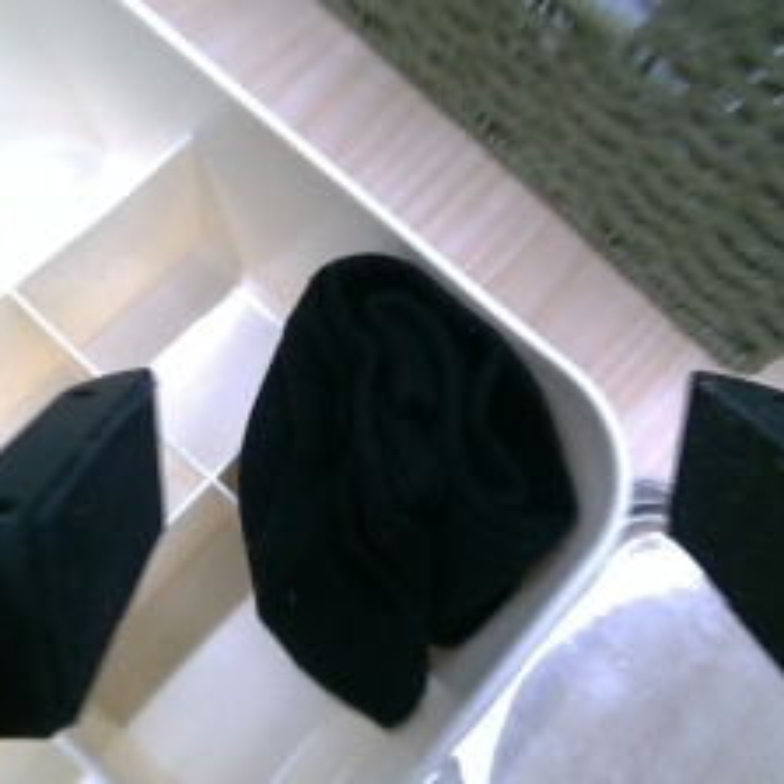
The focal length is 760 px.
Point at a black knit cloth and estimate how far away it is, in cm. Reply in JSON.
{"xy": [407, 488], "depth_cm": 13.6}
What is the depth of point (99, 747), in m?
0.16
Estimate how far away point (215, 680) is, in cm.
19.6
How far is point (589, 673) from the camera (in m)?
0.21
